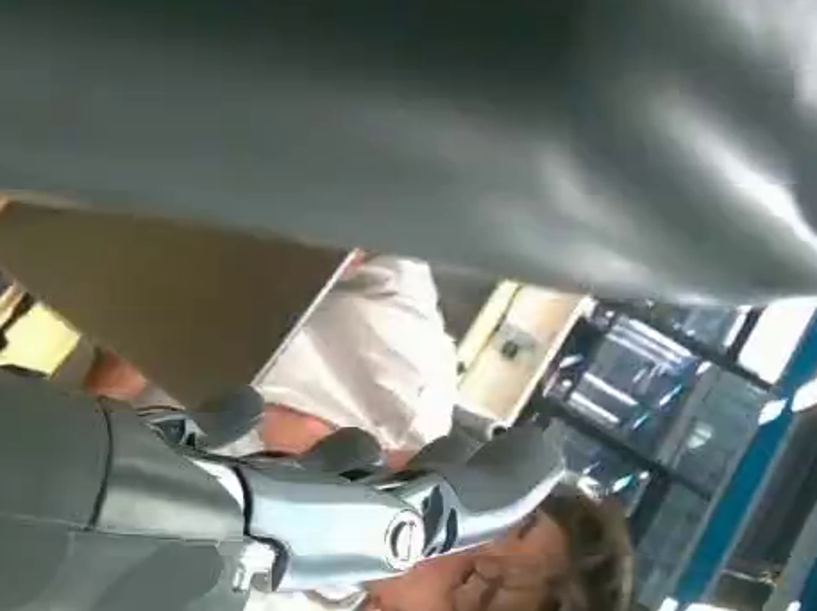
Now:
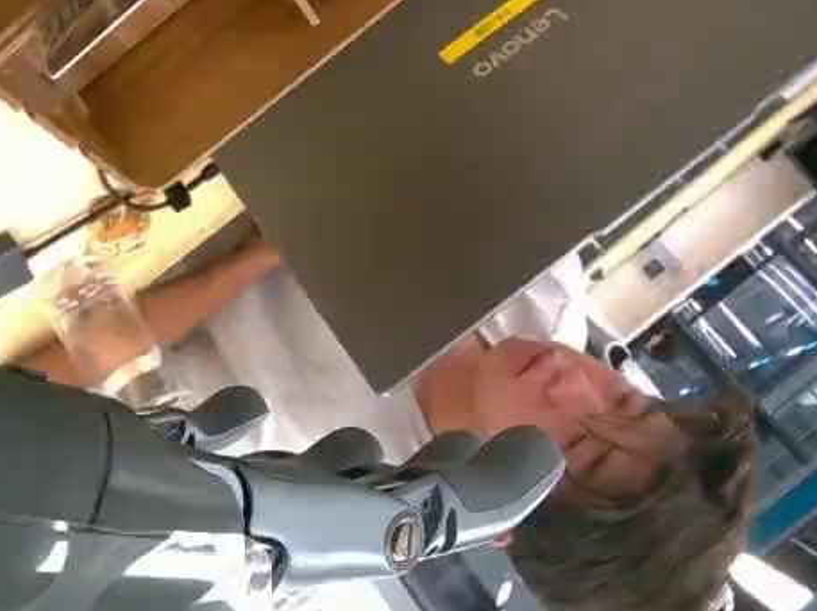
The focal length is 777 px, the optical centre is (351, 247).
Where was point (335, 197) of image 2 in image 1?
[136, 272]
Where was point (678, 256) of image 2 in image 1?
[528, 331]
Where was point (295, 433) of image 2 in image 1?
hidden
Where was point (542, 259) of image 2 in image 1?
[332, 262]
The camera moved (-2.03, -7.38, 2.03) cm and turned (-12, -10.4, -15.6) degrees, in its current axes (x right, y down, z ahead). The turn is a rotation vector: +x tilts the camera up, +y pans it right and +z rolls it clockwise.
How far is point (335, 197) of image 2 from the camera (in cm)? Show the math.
Match in image 1: (136, 272)
Lens distortion: small
With the camera's turn undone = (136, 272) rotated by (12, 10.4, 15.6) degrees = (301, 72)
Shift in y = 72 − 197 = -125 px
Pixels from centre = 72 − 247 = -175 px
Depth = (focal length × move down − pixels from centre × move ahead) ÷ shift = (777 × (-7.38) − (-175) × 2.03) ÷ (-125) = (-5734.26 − (-355.25)) ÷ (-125) = -5379.01 ÷ (-125) = 43.0 cm
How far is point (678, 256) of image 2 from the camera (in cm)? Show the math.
Match in image 1: (528, 331)
Lens distortion: small
With the camera's turn undone = (528, 331) rotated by (12, 10.4, 15.6) degrees = (672, 236)
Shift in y = 236 − 256 = -20 px
Pixels from centre = 236 − 247 = -11 px
Depth = (focal length × move down − pixels from centre × move ahead) ÷ shift = (777 × (-7.38) − (-11) × 2.03) ÷ (-20) = (-5734.26 − (-22.33)) ÷ (-20) = -5711.93 ÷ (-20) = 285.6 cm
